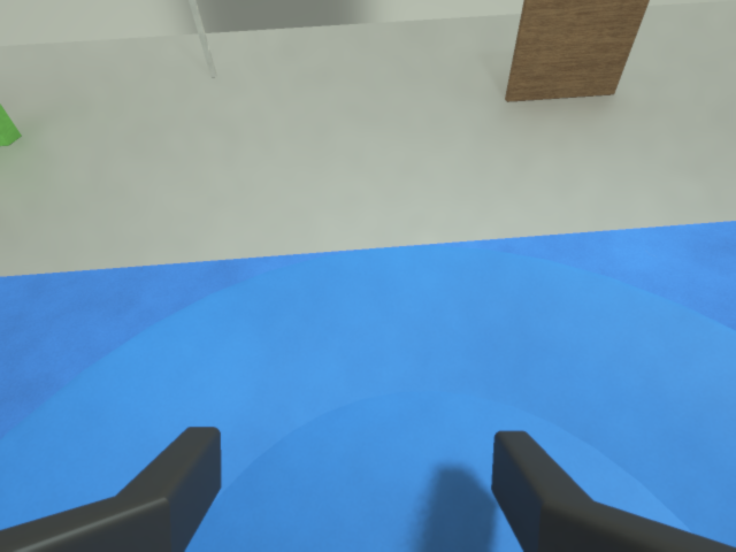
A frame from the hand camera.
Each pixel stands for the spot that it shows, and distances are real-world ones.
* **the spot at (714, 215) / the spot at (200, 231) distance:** 1.82 m.
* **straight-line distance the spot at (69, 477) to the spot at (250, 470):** 0.05 m.
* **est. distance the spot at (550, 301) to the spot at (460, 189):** 1.49 m.
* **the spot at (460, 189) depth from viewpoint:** 1.56 m.
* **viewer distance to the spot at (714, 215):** 1.36 m.
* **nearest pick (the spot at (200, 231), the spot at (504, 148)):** The spot at (200, 231).
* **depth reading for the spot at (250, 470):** 0.12 m.
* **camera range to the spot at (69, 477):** 0.11 m.
